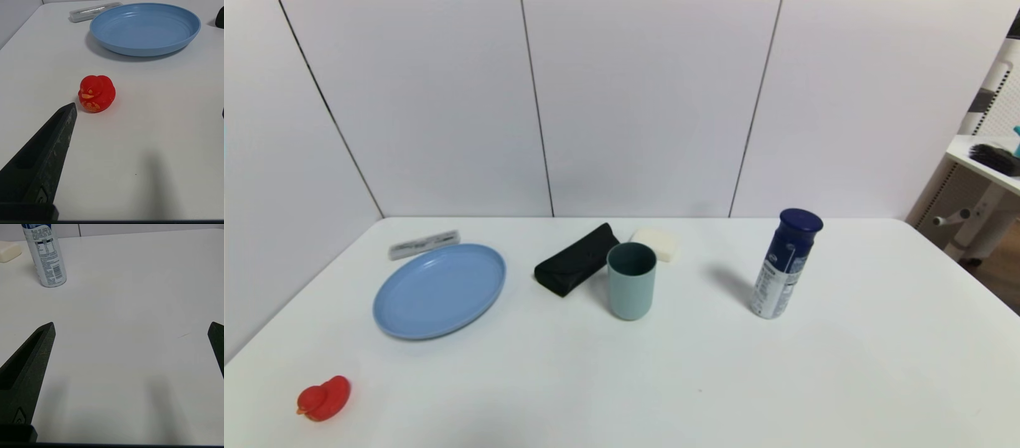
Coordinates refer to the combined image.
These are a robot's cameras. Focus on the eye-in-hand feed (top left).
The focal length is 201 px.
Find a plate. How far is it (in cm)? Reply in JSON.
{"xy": [145, 28], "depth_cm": 39.6}
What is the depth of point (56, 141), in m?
0.09
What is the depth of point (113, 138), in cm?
21.9
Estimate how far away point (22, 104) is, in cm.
26.6
